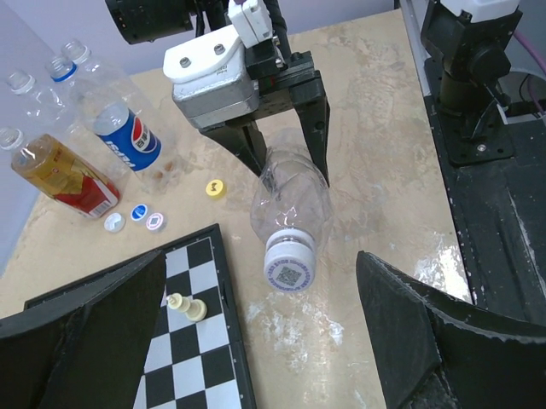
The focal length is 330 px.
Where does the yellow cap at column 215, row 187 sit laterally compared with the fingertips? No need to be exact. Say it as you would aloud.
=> Left by three inches
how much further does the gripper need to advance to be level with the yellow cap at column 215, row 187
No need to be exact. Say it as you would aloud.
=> Eleven inches
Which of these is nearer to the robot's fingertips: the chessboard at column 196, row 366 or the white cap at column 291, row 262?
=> The white cap
